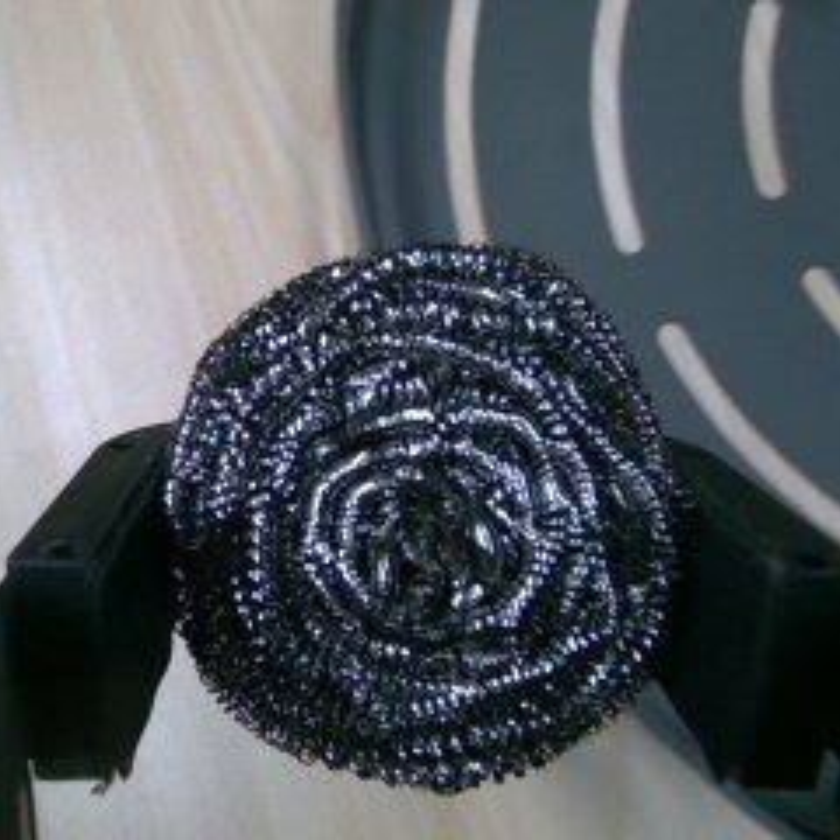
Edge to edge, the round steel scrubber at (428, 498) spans 4.5 cm.
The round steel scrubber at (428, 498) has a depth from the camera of 6.3 cm.
